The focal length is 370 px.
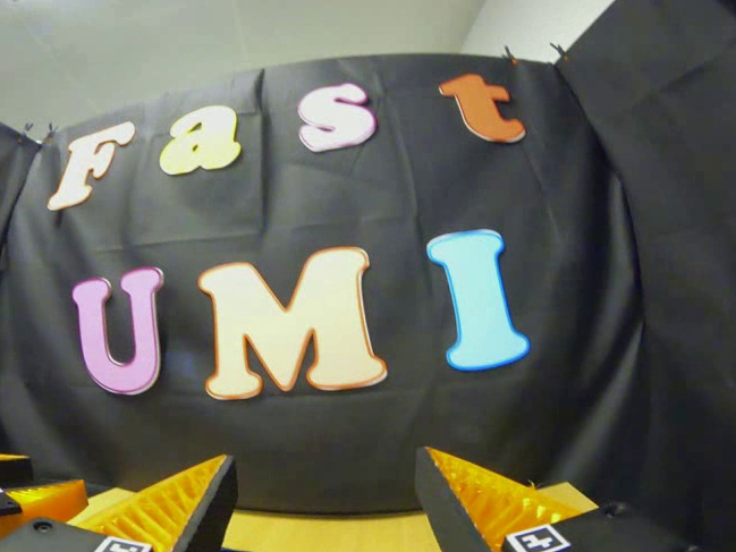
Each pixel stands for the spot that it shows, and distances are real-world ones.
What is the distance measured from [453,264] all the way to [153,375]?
688mm

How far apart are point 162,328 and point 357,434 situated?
48.3cm

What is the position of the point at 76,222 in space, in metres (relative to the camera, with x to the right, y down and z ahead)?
(-0.785, -0.184, 0.744)

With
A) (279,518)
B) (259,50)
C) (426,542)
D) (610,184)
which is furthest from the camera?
(259,50)

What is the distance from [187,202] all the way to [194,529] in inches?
33.70

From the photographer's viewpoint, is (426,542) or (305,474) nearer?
(426,542)

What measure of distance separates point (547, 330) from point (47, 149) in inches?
64.46

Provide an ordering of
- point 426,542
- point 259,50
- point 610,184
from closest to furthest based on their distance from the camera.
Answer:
point 426,542 < point 610,184 < point 259,50

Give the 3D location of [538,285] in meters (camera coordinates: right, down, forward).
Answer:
(0.353, 0.016, 0.692)

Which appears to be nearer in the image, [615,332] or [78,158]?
[615,332]

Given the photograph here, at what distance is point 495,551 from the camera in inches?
2.42

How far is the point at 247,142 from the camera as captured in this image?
82.6 centimetres

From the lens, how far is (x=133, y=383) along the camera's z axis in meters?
0.64

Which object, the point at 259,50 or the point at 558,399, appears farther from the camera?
the point at 259,50

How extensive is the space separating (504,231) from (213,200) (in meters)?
0.66

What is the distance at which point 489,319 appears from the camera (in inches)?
26.80

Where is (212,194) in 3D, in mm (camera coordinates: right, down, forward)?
(-362, -226, 784)

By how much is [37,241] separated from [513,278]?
125.6cm

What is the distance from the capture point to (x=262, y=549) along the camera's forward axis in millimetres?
484

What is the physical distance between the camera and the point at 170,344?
2.218ft

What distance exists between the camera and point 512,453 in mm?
617

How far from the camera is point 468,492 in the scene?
100 mm

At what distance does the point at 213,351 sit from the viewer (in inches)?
26.84
